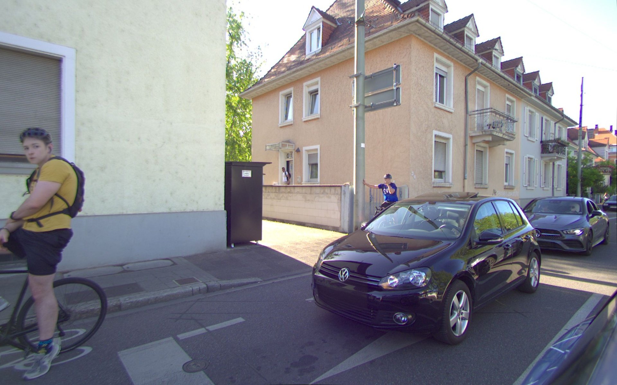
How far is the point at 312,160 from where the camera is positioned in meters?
16.7

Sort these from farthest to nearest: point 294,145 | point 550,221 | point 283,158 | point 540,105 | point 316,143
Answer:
1. point 540,105
2. point 283,158
3. point 294,145
4. point 316,143
5. point 550,221

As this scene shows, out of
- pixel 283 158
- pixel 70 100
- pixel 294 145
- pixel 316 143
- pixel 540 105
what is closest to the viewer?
pixel 70 100

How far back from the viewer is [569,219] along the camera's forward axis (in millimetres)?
7899

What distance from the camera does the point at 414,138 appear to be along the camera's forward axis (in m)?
12.3

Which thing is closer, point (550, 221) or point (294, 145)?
point (550, 221)

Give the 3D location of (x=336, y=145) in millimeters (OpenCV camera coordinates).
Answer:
(1523, -1963, 15083)

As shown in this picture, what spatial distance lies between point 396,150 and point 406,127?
0.96m

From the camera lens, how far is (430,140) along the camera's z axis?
1303cm

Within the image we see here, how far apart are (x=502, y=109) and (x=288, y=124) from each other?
12132mm

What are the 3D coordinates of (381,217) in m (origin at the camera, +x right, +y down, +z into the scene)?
(1.17, 0.42, 4.84)

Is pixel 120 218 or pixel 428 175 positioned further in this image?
pixel 428 175

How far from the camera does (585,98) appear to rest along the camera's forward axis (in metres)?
30.7

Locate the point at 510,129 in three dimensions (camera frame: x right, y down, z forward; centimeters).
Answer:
(1044, -292, 1618)

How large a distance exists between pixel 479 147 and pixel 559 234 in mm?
9794

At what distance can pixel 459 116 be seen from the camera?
14595 mm

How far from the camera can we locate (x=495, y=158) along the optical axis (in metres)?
17.5

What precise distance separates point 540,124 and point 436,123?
1467cm

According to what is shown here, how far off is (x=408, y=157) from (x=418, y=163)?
1.75 ft

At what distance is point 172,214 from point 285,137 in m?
12.3

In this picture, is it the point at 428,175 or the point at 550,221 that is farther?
the point at 428,175

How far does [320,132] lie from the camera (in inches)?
625

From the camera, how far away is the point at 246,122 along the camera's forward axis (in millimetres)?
30195
